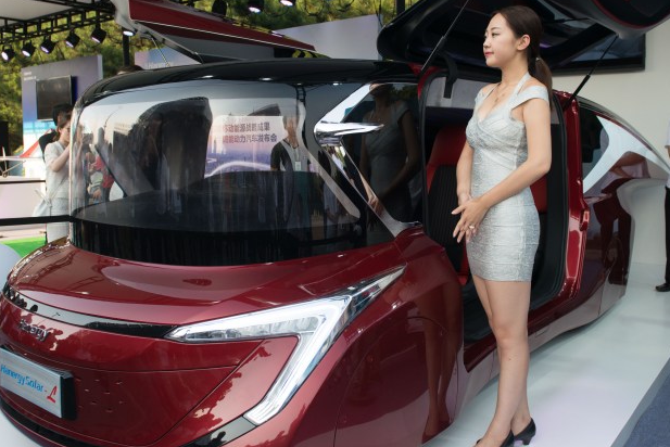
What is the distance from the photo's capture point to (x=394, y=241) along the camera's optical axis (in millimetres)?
1933

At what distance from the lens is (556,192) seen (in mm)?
2665

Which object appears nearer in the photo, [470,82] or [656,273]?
[470,82]

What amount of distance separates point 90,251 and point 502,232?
1.34 meters

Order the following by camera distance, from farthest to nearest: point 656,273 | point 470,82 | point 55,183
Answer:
point 656,273, point 55,183, point 470,82

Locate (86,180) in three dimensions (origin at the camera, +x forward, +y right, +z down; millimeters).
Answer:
(2046, -816, -142)

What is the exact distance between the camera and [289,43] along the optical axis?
10.7 ft

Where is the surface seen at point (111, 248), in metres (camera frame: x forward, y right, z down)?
(1.97, -0.70, 0.08)

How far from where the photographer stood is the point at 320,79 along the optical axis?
1.82 meters

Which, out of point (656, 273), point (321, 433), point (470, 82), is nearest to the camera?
point (321, 433)

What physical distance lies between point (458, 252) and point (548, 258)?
542 millimetres

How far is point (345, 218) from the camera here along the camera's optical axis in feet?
6.00

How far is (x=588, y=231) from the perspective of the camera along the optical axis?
119 inches

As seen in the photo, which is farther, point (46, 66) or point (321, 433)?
point (46, 66)

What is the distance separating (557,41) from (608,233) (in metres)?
1.11

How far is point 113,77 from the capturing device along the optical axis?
7.01ft

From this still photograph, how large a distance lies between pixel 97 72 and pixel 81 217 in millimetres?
13273

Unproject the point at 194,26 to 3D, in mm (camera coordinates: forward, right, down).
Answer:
(2665, -608, -857)

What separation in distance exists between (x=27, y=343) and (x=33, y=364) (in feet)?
0.21

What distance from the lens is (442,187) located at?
309cm

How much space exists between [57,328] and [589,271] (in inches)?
98.0

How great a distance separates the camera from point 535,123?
1.89 metres

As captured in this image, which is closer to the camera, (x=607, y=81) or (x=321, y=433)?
(x=321, y=433)
